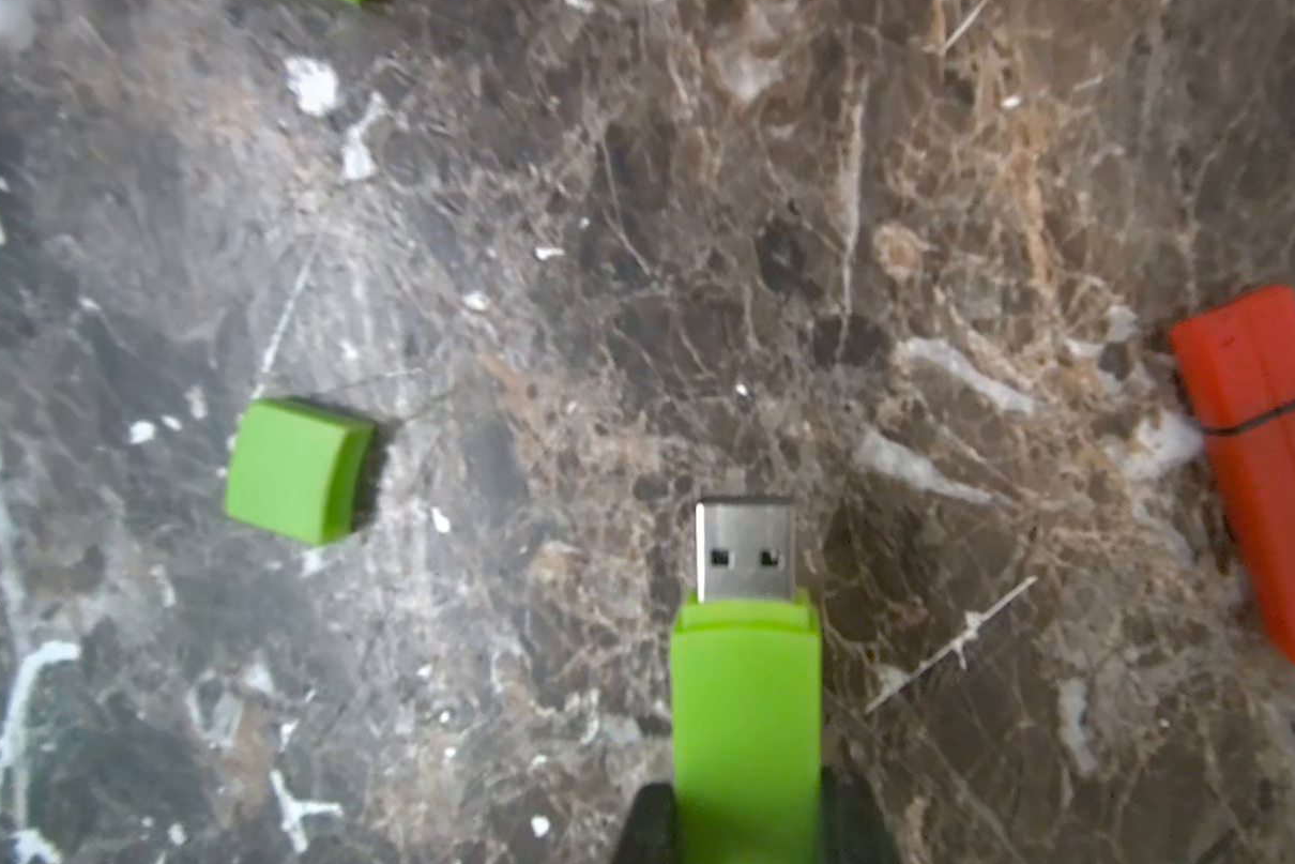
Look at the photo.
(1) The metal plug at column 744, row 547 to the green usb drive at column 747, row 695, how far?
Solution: 1.7 cm
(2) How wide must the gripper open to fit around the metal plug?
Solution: 1.2 cm
